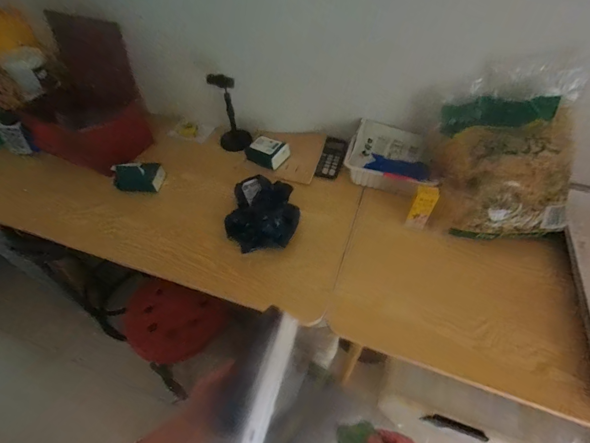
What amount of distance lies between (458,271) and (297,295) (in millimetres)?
379

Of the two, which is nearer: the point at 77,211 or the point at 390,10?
the point at 390,10

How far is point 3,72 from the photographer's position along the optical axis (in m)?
0.798

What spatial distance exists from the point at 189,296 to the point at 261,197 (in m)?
0.463

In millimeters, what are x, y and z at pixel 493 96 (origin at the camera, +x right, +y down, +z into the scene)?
(479, -300, 737)

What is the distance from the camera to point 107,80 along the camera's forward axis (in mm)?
970

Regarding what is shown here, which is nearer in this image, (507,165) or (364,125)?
(507,165)

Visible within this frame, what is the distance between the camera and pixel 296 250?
0.757m

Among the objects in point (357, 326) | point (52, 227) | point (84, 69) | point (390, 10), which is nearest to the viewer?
point (357, 326)

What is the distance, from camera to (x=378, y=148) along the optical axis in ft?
2.979

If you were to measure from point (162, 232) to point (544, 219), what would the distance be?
0.928m

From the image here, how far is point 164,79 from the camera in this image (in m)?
0.966

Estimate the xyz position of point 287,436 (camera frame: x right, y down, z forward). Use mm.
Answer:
(-18, 494, 702)

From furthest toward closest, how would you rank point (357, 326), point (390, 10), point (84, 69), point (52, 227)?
1. point (52, 227)
2. point (84, 69)
3. point (390, 10)
4. point (357, 326)

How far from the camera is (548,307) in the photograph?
65.9 cm

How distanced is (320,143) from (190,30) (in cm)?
49.1

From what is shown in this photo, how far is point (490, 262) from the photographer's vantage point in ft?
2.375

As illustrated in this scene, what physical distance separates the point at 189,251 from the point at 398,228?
0.537 meters

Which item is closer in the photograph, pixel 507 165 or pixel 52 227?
pixel 507 165

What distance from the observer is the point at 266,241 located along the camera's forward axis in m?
0.752

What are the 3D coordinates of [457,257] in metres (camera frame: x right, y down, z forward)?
(0.391, 0.087, 0.736)

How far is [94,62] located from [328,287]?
915 millimetres

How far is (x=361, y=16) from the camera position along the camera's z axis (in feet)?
2.810
